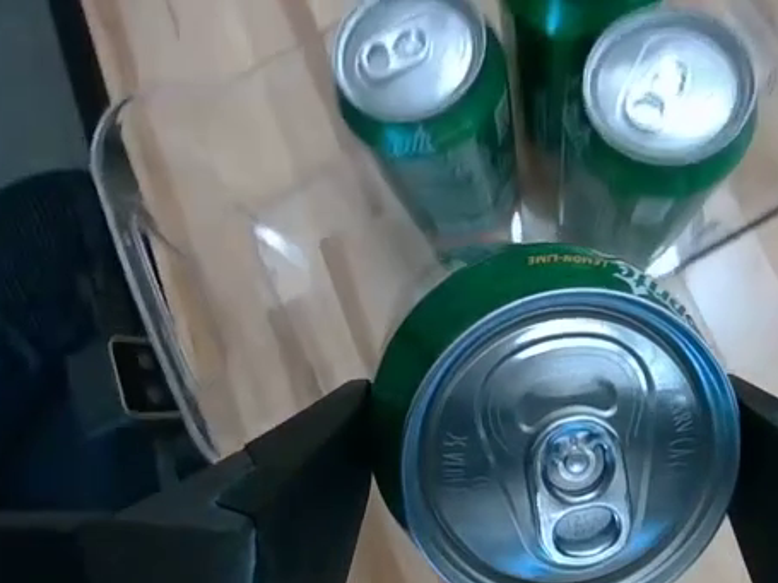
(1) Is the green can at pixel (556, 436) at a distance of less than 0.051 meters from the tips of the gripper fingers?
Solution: yes
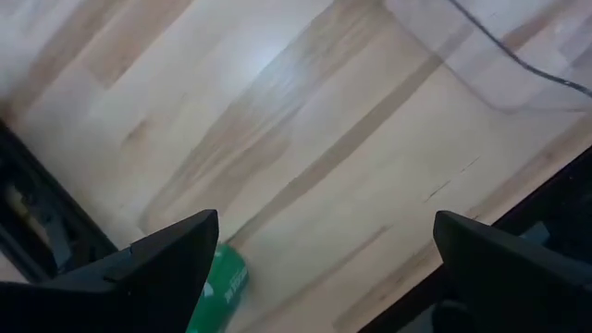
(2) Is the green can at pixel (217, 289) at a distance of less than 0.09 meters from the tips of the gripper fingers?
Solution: no
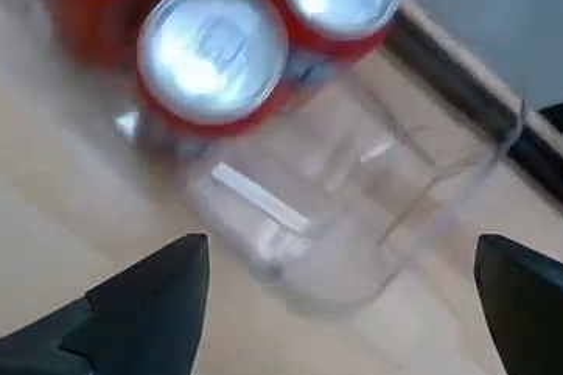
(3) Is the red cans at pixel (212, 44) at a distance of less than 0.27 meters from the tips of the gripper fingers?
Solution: yes
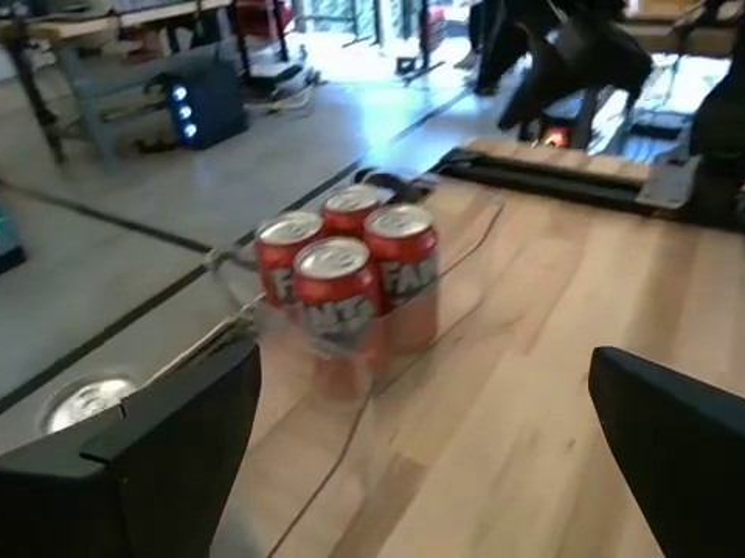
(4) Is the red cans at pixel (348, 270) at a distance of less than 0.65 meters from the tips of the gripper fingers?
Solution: yes
